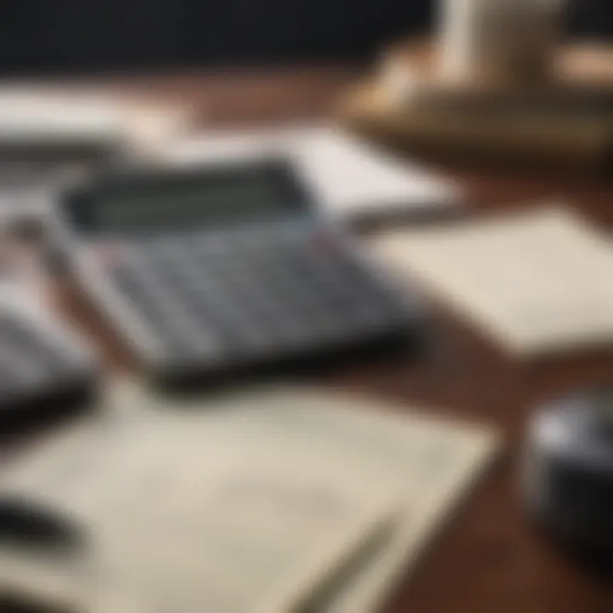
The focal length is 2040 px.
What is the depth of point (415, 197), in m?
0.96
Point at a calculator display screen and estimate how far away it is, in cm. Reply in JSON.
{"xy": [191, 201], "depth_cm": 86.1}
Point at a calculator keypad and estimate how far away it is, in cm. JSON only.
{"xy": [252, 294], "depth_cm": 79.9}
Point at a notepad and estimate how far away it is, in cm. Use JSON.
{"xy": [335, 172], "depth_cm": 100.6}
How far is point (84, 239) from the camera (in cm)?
82.8
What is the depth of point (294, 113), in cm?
115.5
